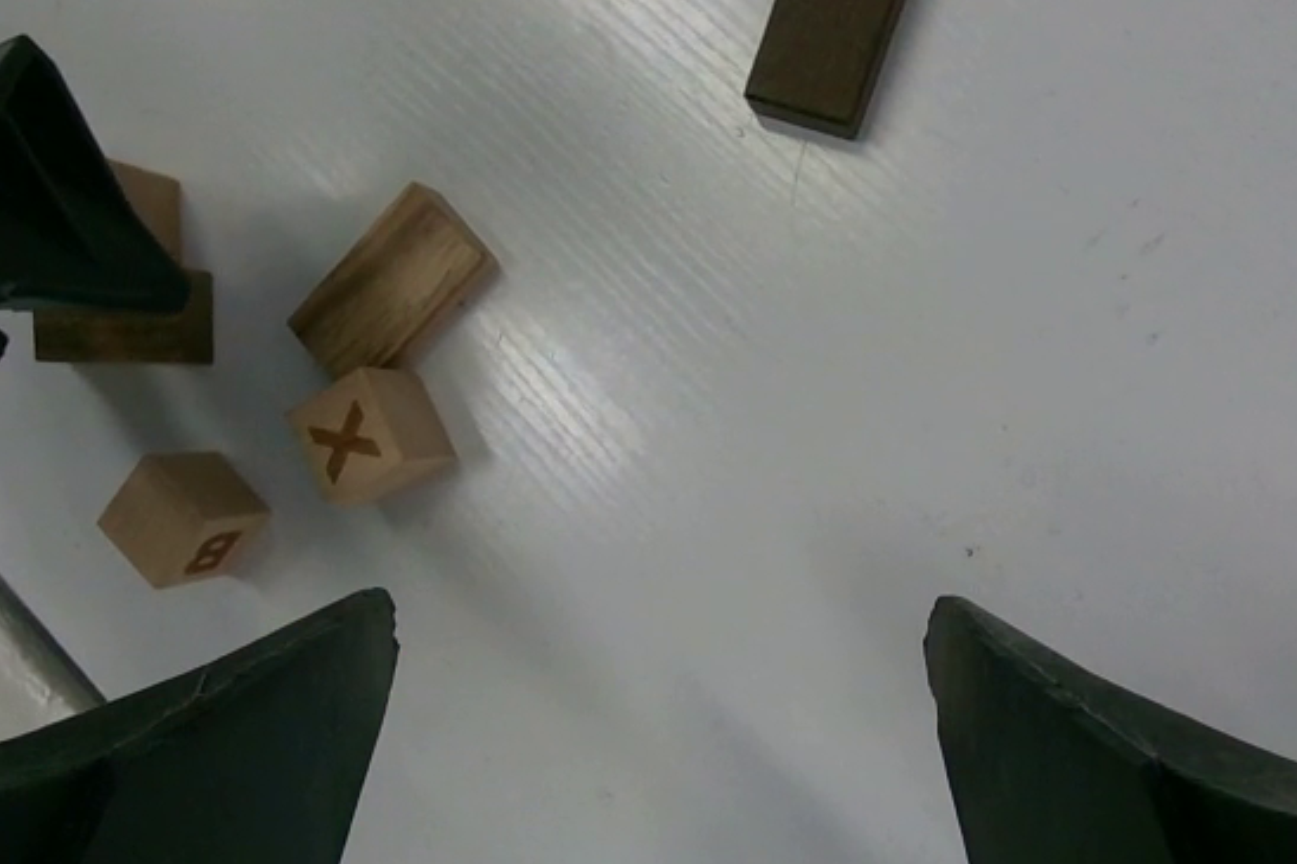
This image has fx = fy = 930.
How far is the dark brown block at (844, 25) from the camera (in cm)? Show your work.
Physical span ≈ 3.0 cm
Opposite edges: (777, 3), (889, 41)
Apparent span = √((889 − 777)² + (41 − 3)²) = 118 px
Distance = focal length × physical span / apparent span = 930 × 3.0 / 118 = 23.6 cm
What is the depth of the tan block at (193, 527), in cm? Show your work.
Physical span ≈ 4.2 cm
Opposite edges: (137, 466), (230, 567)
Apparent span = √((230 − 137)² + (567 − 466)²) = 137 px
Distance = focal length × physical span / apparent span = 930 × 4.2 / 137 = 28.5 cm
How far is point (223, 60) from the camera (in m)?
0.291
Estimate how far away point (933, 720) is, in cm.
25.5
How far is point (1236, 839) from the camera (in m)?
0.064
